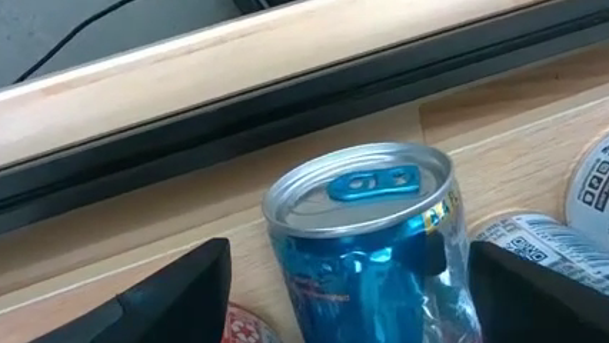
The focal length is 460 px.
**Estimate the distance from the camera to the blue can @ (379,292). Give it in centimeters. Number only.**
10.5

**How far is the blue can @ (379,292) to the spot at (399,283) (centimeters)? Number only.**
0.5

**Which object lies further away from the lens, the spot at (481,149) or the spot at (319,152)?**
spot at (319,152)

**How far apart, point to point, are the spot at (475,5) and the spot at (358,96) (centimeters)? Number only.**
6.3

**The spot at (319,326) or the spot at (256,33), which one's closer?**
spot at (319,326)

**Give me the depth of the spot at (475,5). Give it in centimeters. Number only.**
18.1

